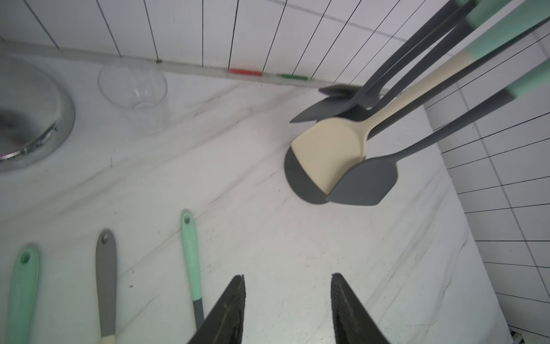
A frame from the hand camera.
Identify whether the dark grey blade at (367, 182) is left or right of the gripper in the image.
Right

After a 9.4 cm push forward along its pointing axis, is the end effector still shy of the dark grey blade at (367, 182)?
Yes

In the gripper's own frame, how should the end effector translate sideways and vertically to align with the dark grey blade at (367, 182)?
Right by 11.7 cm, down by 4.6 cm

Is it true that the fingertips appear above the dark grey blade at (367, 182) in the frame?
No

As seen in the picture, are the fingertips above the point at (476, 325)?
Yes

